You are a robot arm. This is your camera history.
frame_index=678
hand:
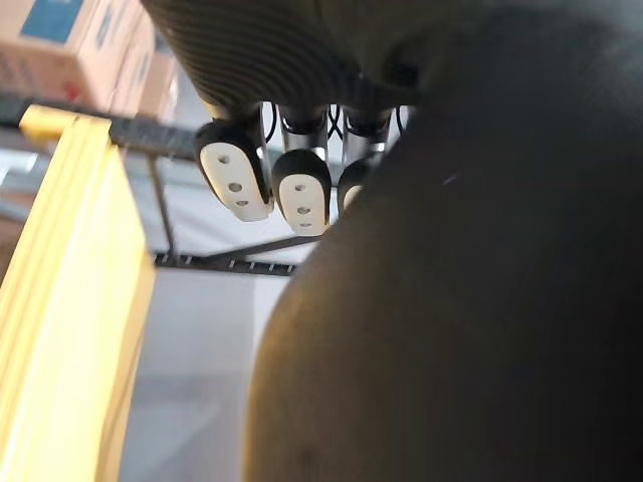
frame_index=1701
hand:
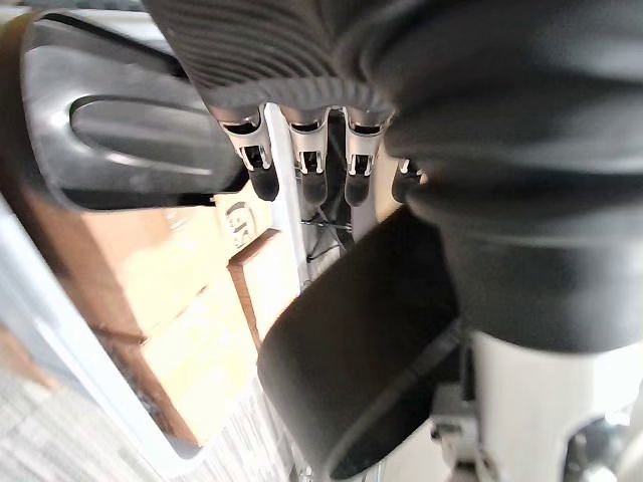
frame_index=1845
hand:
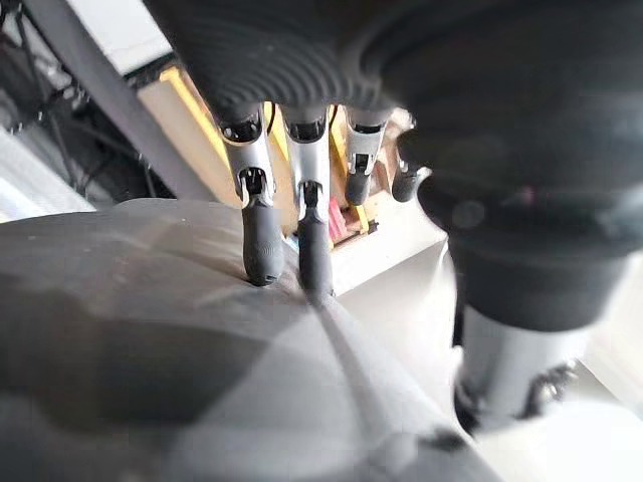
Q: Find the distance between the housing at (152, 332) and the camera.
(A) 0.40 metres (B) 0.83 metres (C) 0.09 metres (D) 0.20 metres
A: C
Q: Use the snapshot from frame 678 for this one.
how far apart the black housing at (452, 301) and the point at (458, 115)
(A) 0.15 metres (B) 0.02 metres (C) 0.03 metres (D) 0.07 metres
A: C
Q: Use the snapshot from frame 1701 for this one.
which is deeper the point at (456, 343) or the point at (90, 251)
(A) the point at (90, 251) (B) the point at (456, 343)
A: A
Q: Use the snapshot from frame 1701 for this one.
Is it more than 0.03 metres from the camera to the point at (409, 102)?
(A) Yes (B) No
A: A
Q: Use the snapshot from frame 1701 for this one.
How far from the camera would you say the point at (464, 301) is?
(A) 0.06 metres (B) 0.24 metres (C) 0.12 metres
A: A
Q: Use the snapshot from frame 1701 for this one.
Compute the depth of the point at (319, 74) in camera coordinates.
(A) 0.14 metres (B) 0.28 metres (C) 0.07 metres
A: C
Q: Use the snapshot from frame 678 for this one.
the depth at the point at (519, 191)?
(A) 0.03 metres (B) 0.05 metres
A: B
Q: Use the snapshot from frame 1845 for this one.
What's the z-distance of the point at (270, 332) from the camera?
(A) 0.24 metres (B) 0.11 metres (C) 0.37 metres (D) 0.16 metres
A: B
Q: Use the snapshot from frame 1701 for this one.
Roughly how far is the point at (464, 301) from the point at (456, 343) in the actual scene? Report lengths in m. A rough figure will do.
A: 0.04 metres
